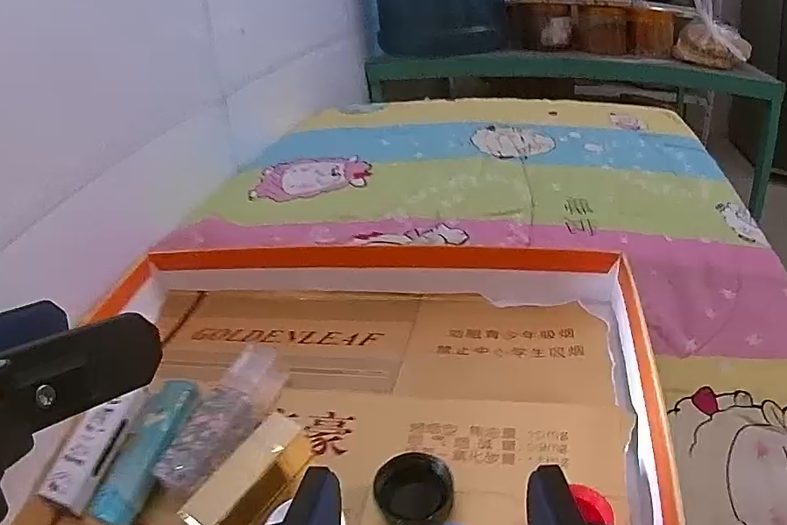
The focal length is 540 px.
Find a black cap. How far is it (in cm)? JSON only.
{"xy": [411, 485], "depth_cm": 19.8}
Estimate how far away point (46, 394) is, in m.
0.091
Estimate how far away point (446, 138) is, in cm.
55.2
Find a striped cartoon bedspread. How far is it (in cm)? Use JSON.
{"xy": [786, 501], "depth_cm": 18.8}
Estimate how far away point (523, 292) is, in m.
0.299
